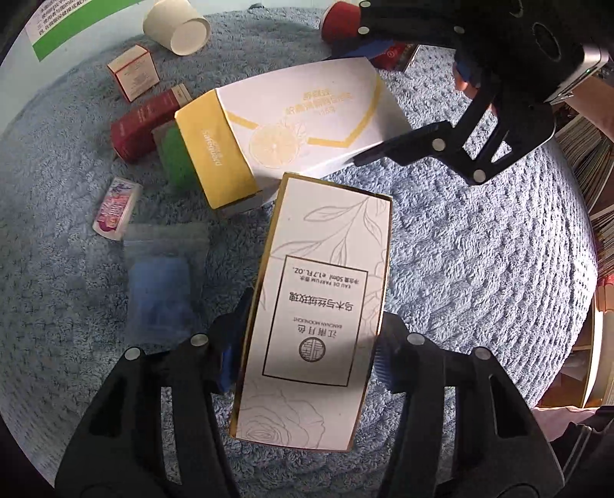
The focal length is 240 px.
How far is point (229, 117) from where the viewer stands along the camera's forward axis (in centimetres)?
9.5

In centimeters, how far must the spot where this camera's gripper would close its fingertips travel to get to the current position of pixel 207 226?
7.6

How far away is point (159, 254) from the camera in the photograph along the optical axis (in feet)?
0.413

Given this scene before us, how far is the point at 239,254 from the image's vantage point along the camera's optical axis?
0.444ft

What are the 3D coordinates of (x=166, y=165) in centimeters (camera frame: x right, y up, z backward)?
(-9.3, 4.8, -12.8)

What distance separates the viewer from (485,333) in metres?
0.147

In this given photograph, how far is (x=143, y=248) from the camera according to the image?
0.125 meters

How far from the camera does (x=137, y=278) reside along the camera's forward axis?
11.9 centimetres

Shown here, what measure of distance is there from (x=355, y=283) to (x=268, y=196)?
0.201 ft

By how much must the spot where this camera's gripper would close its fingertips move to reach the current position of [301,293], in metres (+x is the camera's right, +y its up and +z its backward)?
(-0.003, 0.017, 0.052)

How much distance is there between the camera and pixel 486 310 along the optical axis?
0.154 meters

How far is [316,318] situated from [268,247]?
30 mm

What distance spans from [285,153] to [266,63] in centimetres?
16.7

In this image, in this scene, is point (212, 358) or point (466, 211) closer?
point (212, 358)

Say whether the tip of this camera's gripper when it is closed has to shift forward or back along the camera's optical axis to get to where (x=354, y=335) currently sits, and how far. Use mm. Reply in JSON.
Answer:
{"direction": "back", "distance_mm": 53}

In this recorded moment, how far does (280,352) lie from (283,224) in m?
0.045

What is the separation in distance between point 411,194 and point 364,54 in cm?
10.7

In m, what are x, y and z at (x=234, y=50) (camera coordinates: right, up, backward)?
(-0.083, 0.209, -0.189)

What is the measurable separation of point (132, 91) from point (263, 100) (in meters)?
0.169

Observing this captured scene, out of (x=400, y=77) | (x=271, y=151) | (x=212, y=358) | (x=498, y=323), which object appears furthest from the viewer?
(x=400, y=77)

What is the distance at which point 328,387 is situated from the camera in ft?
0.232

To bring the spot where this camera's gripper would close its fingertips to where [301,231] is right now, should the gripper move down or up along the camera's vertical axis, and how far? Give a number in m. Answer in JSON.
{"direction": "up", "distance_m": 0.038}

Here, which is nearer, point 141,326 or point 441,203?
point 141,326

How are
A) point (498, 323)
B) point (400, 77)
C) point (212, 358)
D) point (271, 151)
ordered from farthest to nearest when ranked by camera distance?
point (400, 77) > point (498, 323) > point (271, 151) > point (212, 358)

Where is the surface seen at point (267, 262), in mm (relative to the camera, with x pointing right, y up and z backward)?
(-14, -8, -81)

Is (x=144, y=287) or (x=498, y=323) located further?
(x=498, y=323)

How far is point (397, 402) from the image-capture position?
12.3 centimetres
